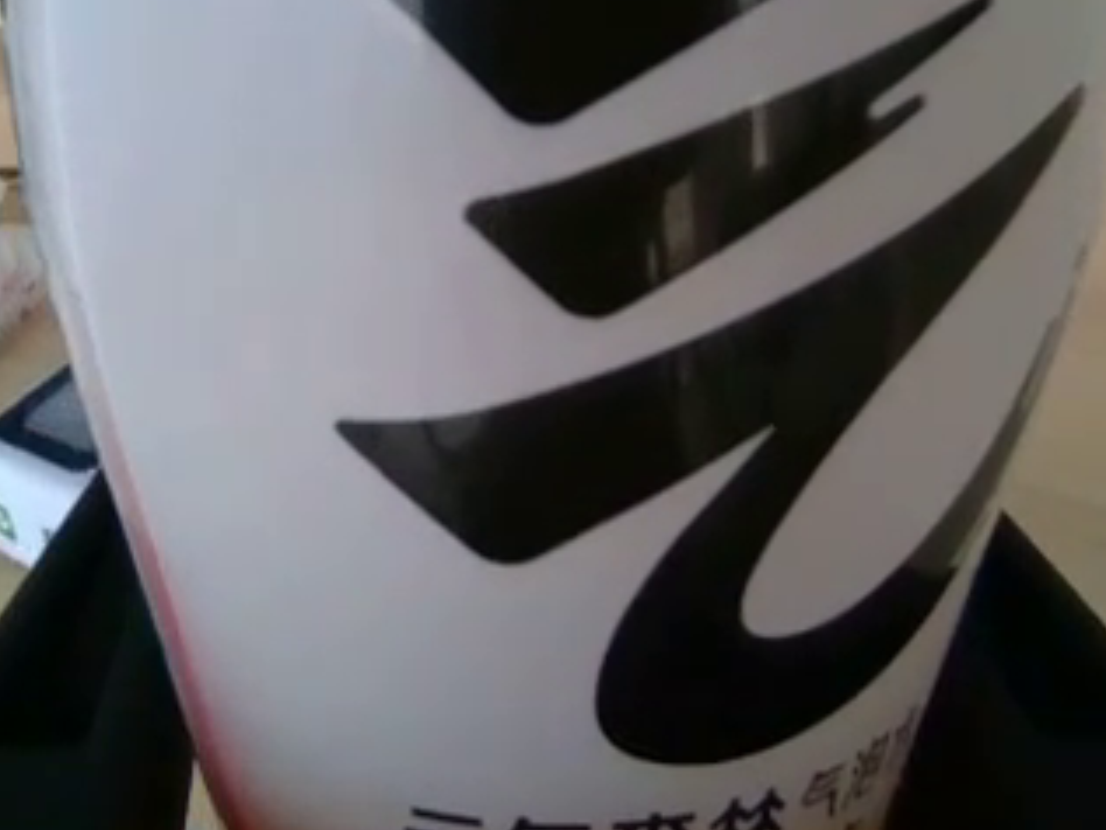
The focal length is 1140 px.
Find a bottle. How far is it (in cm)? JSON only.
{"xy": [582, 337], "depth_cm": 5.7}
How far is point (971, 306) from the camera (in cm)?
6.1
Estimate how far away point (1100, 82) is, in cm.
5.9
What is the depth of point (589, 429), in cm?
5.9
